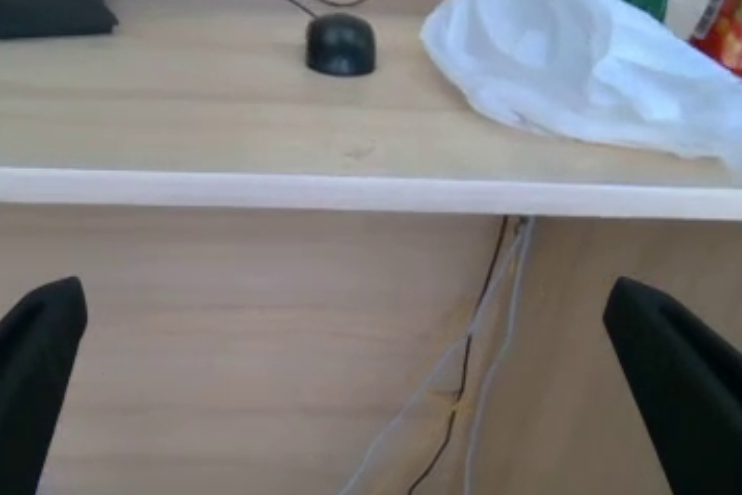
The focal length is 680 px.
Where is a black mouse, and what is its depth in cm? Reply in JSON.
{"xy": [339, 34], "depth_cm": 47.5}
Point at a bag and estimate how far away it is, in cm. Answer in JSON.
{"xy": [566, 65], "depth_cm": 36.8}
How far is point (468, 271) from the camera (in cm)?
93.3
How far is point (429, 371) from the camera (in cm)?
104.7
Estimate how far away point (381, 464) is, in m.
1.167
